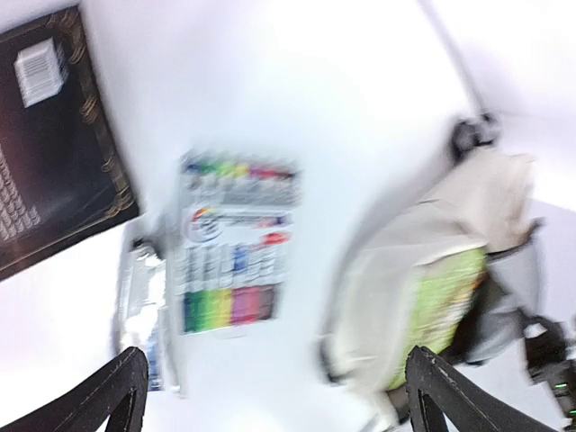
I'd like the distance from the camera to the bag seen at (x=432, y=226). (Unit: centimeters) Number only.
29.7
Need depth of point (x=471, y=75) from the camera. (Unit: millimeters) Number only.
361
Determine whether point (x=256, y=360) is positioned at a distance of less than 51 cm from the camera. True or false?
true
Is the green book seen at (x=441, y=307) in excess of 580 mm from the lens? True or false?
false
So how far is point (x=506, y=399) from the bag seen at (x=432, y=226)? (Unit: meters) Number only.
0.624
